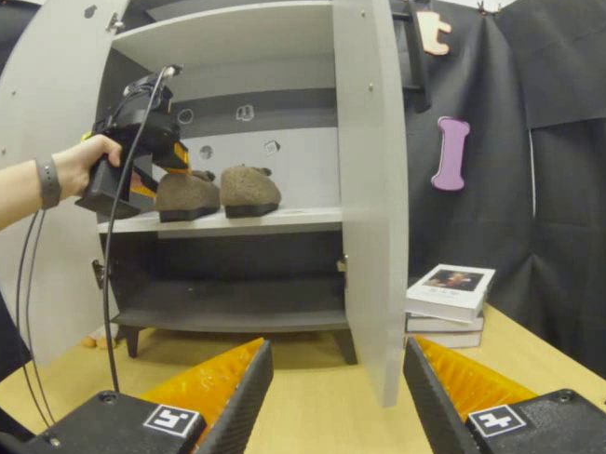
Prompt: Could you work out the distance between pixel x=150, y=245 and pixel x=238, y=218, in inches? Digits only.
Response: 15

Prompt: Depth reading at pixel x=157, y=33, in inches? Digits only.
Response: 17

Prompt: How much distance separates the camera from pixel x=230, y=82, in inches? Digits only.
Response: 27

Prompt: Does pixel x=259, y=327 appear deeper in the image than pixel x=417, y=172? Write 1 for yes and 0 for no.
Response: 0

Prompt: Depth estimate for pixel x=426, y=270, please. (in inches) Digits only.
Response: 40

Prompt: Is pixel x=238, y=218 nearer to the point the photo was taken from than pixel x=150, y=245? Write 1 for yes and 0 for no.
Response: 1

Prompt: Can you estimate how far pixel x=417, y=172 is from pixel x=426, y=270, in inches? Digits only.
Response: 16

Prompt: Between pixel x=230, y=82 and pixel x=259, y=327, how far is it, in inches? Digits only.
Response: 27

